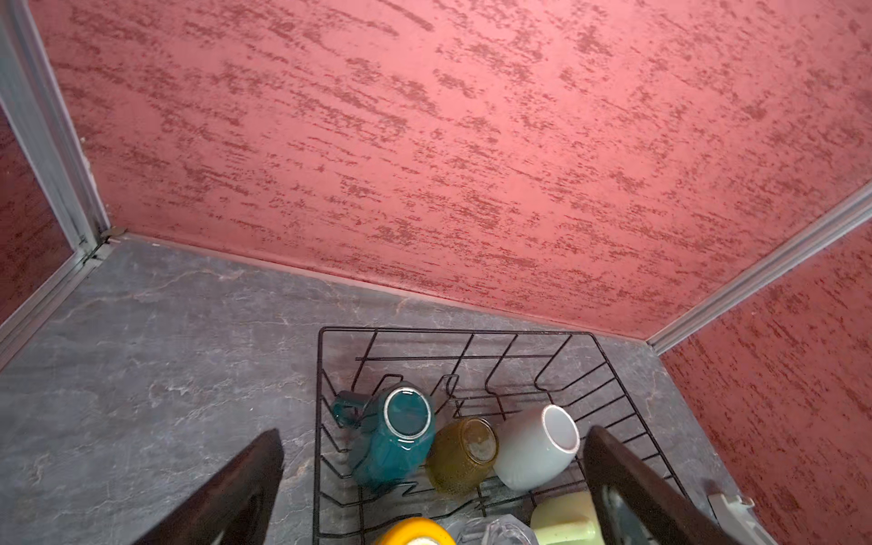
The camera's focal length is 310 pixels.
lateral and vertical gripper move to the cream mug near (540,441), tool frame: right by 12 centimeters and down by 24 centimeters
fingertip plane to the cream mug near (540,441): 17 centimeters
